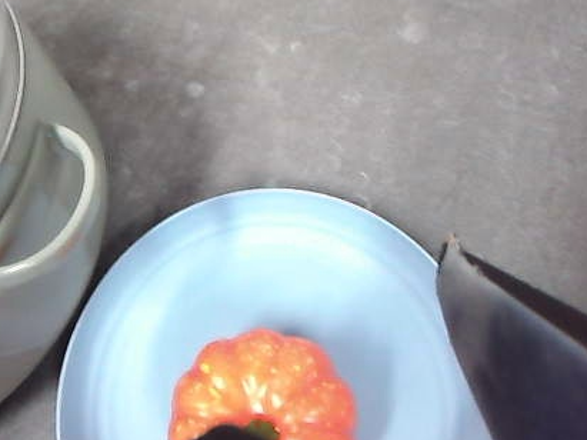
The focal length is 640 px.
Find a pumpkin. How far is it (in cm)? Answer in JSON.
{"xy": [264, 387], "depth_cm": 26.2}
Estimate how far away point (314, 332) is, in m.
0.33
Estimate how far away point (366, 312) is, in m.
0.33
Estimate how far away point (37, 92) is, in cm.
28.3
